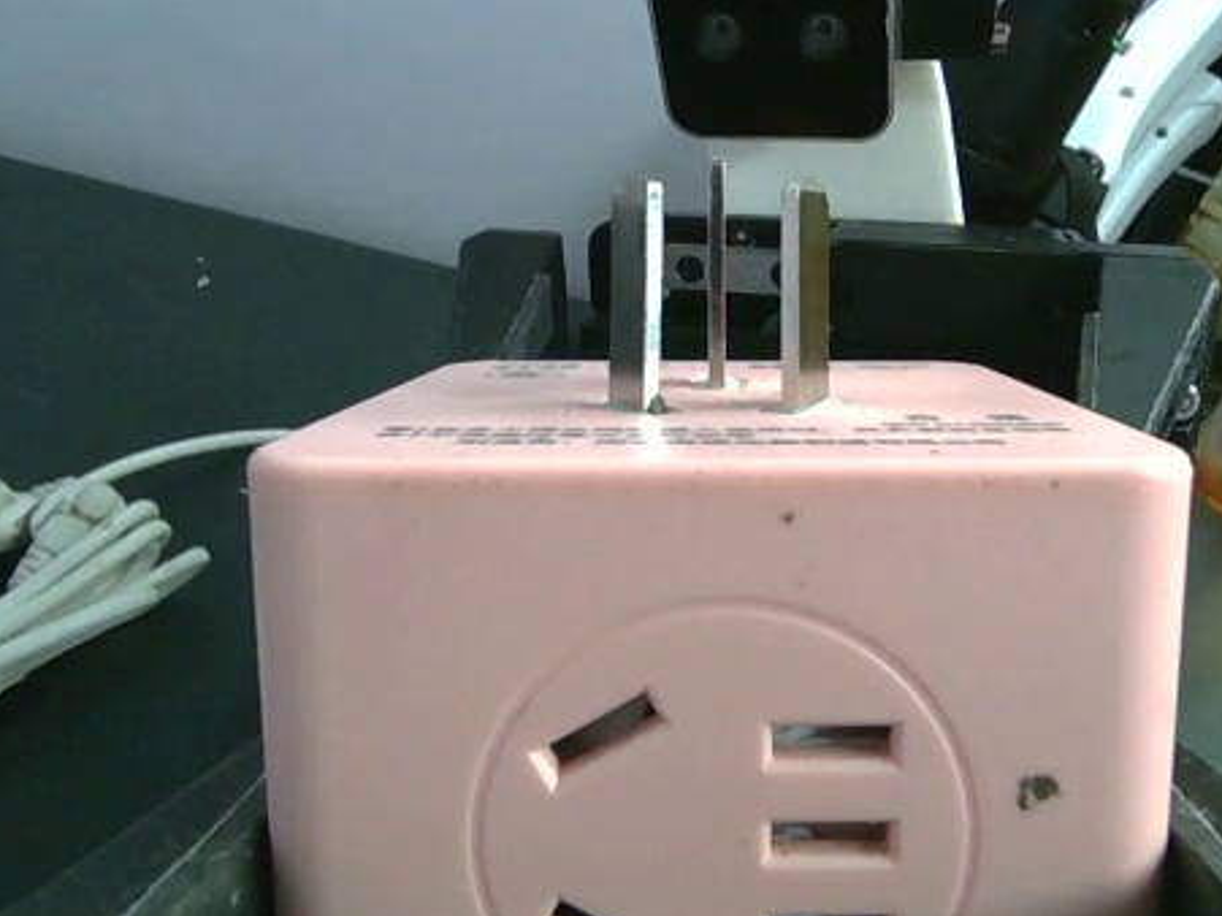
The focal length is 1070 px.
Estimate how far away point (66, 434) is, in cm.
49.8
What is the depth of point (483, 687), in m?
0.064
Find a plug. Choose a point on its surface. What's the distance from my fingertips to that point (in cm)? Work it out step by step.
Where the fingertips would meet: at (722, 762), depth ≈ 9.6 cm
Plug: at (716, 700), depth ≈ 6.4 cm
Ahead = object depth - fingertip depth = 6.4 - 9.6 = -3.2 cm
Right of the fingertips ≈ -0.1 cm
Down from the fingertips ≈ -1.5 cm
Total distance = sqrt(ahead^2 + right^2 + down^2) = sqrt((-3.2)^2 + (-0.1)^2 + (-1.5)^2) = 3.5 cm
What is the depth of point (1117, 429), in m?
0.073
